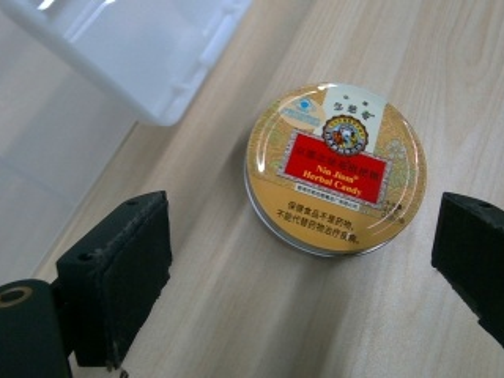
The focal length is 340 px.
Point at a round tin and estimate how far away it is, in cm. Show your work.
Position in the image: (336, 161)
Endpoints: (246, 170), (426, 170)
Span in pixels = 426 − 246 = 180 px
Physical span ≈ 7.0 cm
Depth = focal length × physical span / span in pixels = 340 × 7.0 / 180 = 13.2 cm
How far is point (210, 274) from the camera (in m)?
0.138
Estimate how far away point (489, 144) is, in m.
0.167
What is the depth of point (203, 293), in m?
0.136
